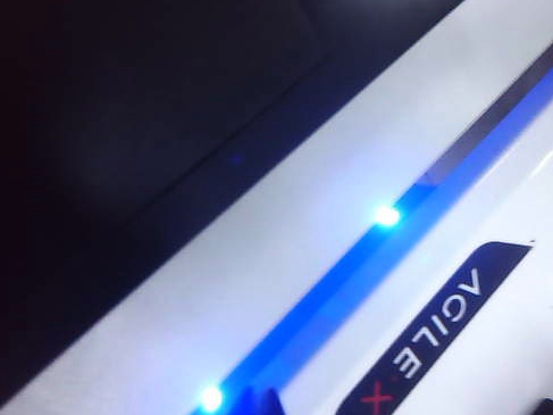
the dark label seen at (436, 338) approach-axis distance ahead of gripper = 11.7 cm
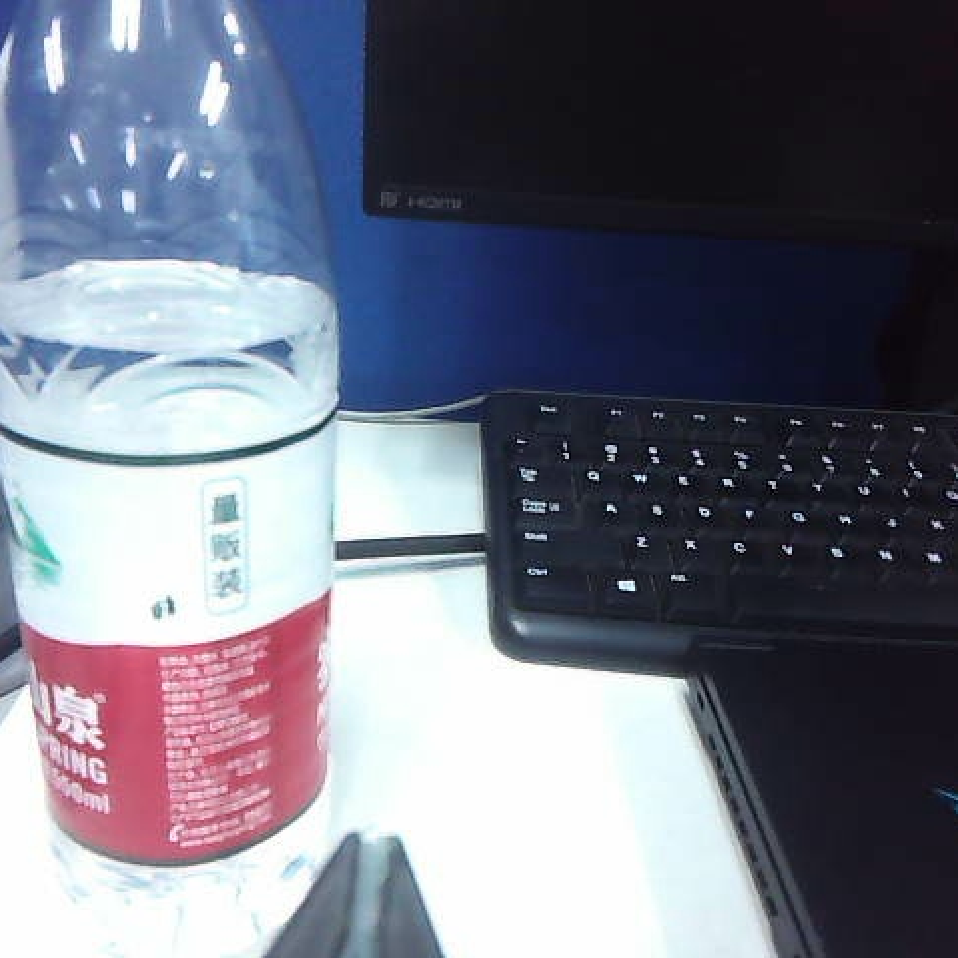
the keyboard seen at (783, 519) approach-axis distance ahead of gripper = 24.5 cm
